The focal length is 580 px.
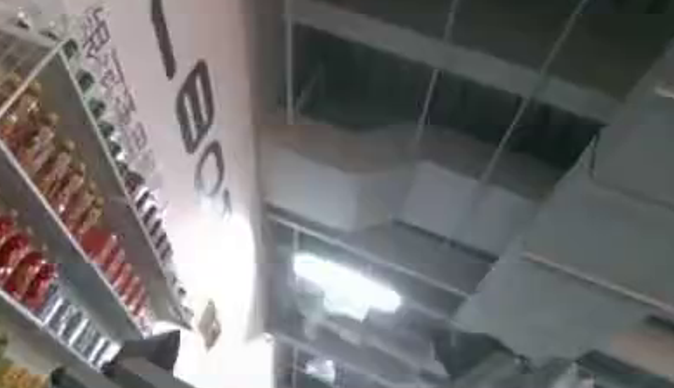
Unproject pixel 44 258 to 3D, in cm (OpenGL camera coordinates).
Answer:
(-114.5, -25.3, -213.4)

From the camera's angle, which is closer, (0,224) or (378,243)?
(0,224)

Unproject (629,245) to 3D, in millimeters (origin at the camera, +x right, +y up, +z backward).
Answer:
(1696, -300, -3496)

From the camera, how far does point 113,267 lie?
8.957 feet

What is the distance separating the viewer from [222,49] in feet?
12.323

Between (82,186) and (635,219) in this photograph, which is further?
(635,219)

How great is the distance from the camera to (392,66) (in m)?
4.665

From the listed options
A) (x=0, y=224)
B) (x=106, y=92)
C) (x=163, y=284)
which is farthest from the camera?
(x=163, y=284)

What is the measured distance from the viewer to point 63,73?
67.77 inches

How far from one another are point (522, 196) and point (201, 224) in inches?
99.87

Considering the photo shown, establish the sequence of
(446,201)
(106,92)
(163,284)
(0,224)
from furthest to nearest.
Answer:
(446,201), (163,284), (106,92), (0,224)

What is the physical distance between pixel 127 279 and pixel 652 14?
3.326 m

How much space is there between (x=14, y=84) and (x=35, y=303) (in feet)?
3.139

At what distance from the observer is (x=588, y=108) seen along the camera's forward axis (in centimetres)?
340.3

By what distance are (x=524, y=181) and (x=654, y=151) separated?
1740 mm

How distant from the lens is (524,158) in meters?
4.626

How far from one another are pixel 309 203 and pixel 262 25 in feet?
6.749

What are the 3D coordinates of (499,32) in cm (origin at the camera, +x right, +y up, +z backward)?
(96.2, 96.5, -354.4)

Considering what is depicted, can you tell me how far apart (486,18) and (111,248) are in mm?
2561

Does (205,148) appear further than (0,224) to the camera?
Yes

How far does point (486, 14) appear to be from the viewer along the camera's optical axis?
3614mm

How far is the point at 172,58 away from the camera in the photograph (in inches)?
123.04

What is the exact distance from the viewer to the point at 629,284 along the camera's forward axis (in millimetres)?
3862
